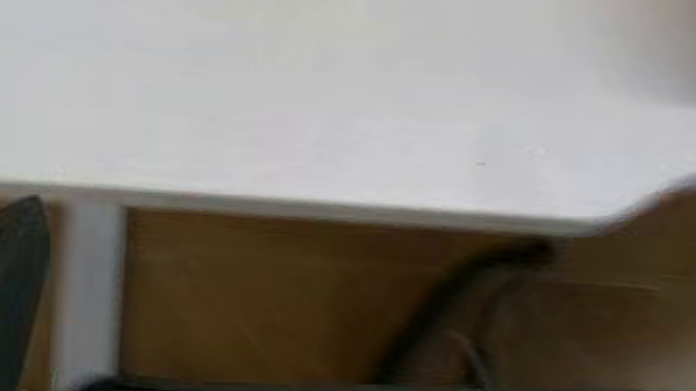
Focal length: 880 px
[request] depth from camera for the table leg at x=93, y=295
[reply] The table leg at x=93, y=295 sits about 104.3 cm away.
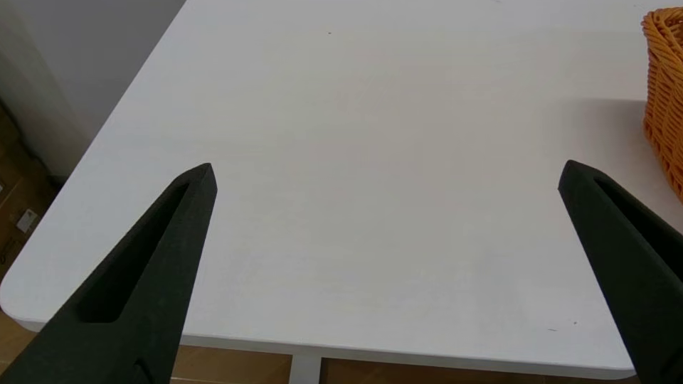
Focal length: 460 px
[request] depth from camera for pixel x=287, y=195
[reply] Pixel x=287, y=195 sits about 34.8 cm away.
